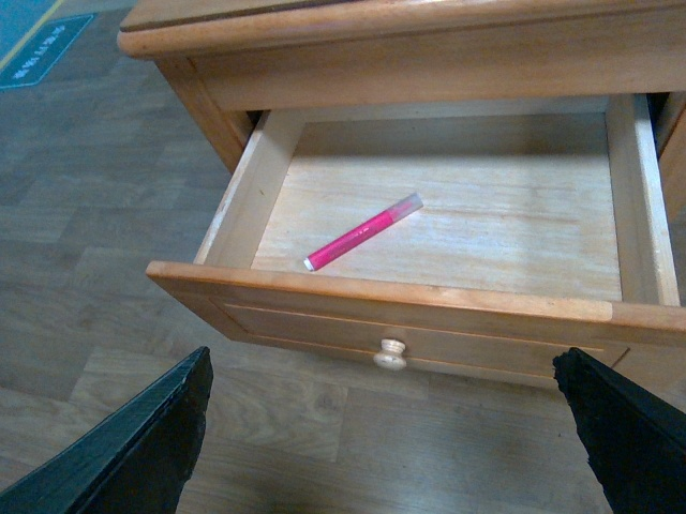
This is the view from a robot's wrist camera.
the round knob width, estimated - 22 mm.
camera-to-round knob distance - 313 mm.
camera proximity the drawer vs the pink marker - The drawer.
